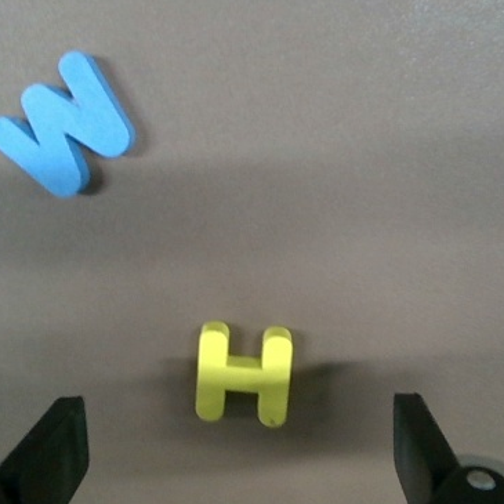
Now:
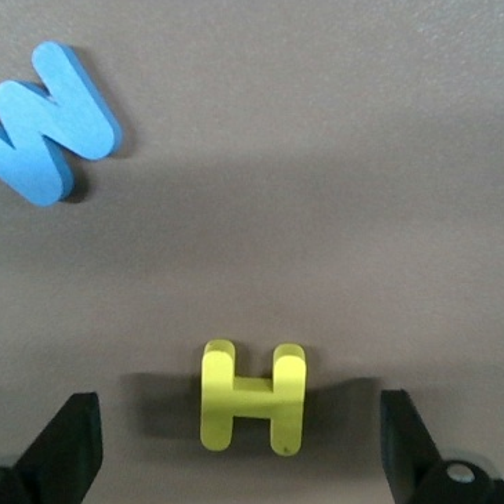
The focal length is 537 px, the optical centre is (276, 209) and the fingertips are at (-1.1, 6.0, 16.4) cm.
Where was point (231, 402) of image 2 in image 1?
[224, 377]
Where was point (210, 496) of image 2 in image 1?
[202, 462]
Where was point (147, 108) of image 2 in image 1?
[158, 113]
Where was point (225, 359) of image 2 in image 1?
[220, 339]
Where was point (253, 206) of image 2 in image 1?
[250, 203]
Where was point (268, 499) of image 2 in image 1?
[255, 466]
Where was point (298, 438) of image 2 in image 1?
[284, 411]
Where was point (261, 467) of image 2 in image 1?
[250, 436]
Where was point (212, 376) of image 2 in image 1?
[207, 354]
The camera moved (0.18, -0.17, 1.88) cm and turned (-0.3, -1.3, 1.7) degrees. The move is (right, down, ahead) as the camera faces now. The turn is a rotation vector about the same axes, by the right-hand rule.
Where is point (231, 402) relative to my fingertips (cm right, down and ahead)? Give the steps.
Match in image 1: (224, 377)
Lens distortion: small
Without the rotation = (224, 377) rotated by (0.3, 1.3, -1.7) degrees = (241, 375)
Shift in y = 375 − 402 = -27 px
Pixels from centre = 375 − 209 = 166 px
Depth = (focal length × move down − pixels from centre × move ahead) / shift = (537 × (-0.17) − 166 × 1.88) / (-27) = (-91.29 − 312.08) / (-27) = -403.37 / (-27) = 14.9 cm
Right of the camera = (x − centre x) × depth / focal length = (231 − 276) × 14.9 / 537 = -1.2 cm
Down from the camera = (y − centre y) × depth / focal length = (402 − 209) × 14.9 / 537 = 5.4 cm
Offset = (right, down, depth) − fingertips = (-1.2, 5.4, 14.9) − (-1.1, 6.0, 16.4) = (-0.1, -0.6, -1.5) cm
Would closing now pinch that exact spot? yes
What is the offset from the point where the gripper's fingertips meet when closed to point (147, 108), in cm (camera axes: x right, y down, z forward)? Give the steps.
Match in image 1: (158, 113)
Lens distortion: small
Without the rotation = (158, 113) rotated by (0.3, 1.3, -1.7) degrees = (168, 114)
Shift in x = 168 − 147 = 21 px
Pixels from centre = 168 − 276 = -108 px
Depth = (focal length × move right − pixels from centre × move ahead) / shift = (537 × 0.18 − (-108) × 1.88) / 21 = (96.66 − (-203.04)) / 21 = 299.7 / 21 = 14.3 cm
Right of the camera = (x − centre x) × depth / focal length = (147 − 276) × 14.3 / 537 = -3.4 cm
Down from the camera = (y − centre y) × depth / focal length = (108 − 209) × 14.3 / 537 = -2.7 cm
Offset = (right, down, depth) − fingertips = (-3.4, -2.7, 14.3) − (-1.1, 6.0, 16.4) = (-2.3, -8.7, -2.1) cm
Would closing now pinch that exact spot? no
